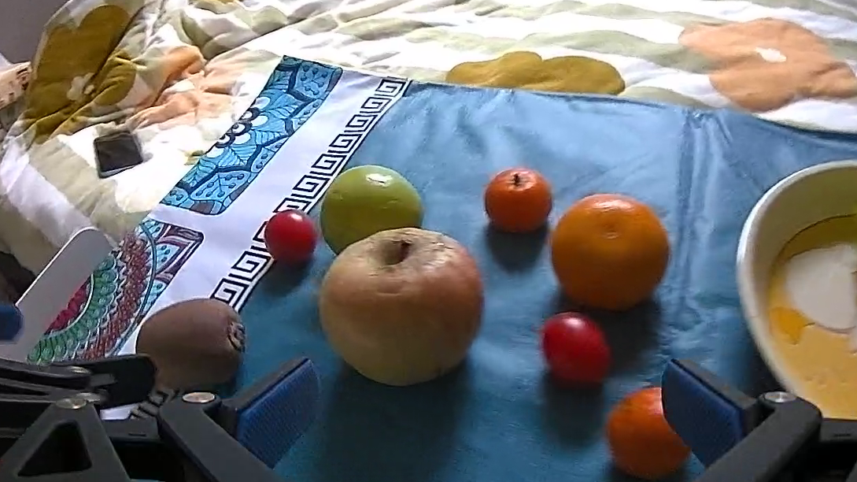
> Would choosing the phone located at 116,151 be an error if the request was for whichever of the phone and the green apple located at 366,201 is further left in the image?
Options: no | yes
no
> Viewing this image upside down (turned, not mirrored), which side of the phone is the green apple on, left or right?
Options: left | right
left
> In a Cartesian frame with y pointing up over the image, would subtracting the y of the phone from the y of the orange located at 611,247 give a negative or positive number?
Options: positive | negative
negative
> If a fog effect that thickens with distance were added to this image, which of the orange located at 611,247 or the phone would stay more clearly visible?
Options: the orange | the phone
the orange
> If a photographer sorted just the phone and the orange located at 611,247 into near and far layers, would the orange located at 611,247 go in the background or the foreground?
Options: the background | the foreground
the foreground
